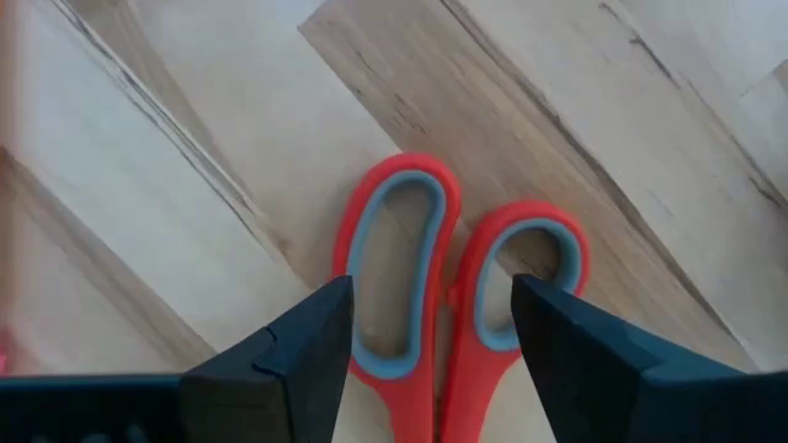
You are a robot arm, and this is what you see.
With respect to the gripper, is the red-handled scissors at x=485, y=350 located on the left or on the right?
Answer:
For the red-handled scissors at x=485, y=350, it's right.
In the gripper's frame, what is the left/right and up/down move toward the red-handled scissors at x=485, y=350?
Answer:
Move the gripper 16 mm right and 25 mm down.
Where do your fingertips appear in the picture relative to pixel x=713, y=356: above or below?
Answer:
In the picture, the fingertips are above pixel x=713, y=356.
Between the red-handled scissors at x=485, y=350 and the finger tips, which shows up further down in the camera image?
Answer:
In the camera image, the red-handled scissors at x=485, y=350 appears further down.
